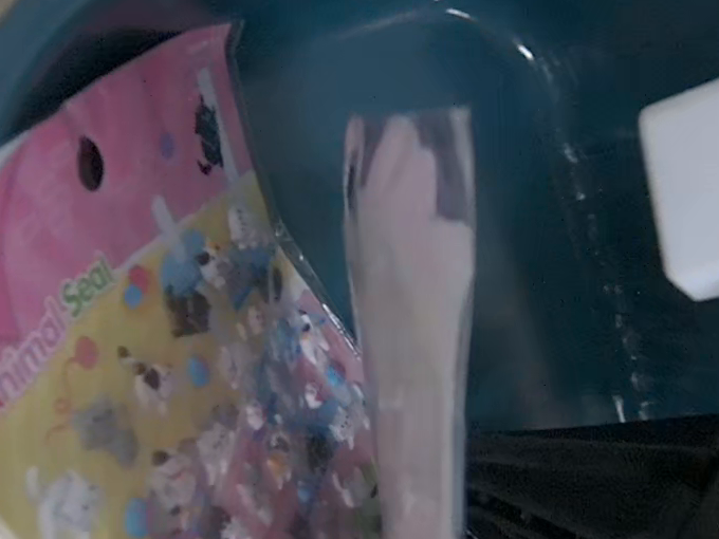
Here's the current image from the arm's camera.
| depth of the spot at pixel (482, 28) | 197 mm. |
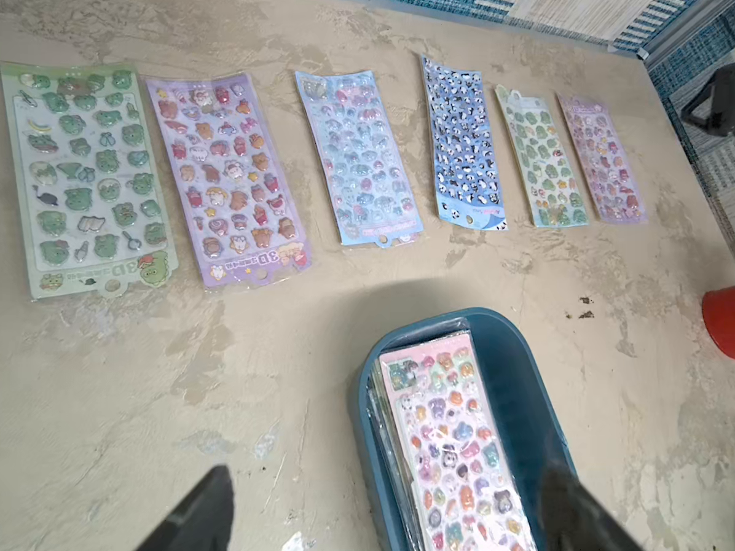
| depth of the green sheet located at (91, 176) | 338 mm. |
